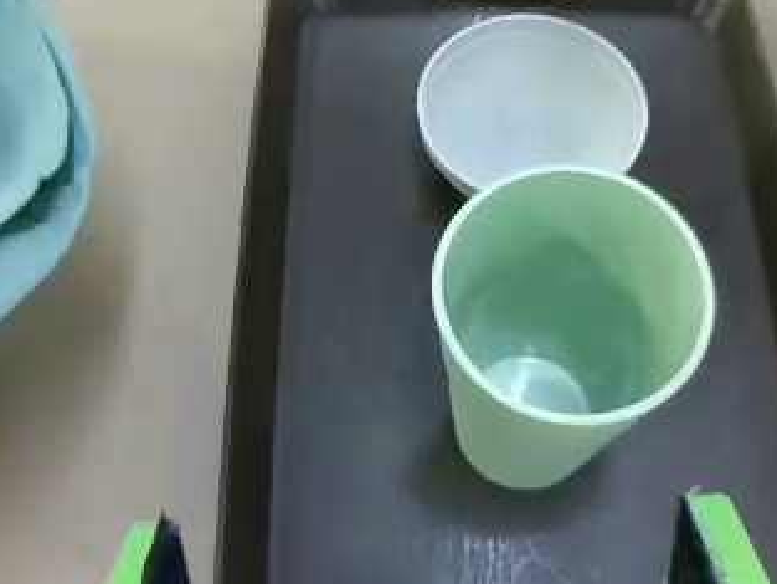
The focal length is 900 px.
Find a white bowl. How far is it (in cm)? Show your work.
Location: (534, 95)
Opposite edges: (418, 115), (642, 82)
Size in the image = √((642 − 418)² + (115 − 82)²) = 226 px
Physical size ≈ 11.5 cm
Distance = focal length × physical size ÷ size in the image = 900 × 11.5 ÷ 226 = 45.8 cm
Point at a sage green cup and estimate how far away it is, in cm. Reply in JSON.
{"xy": [569, 324], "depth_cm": 38.0}
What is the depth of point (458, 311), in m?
0.337
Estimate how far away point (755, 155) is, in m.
0.469
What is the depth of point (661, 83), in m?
0.506
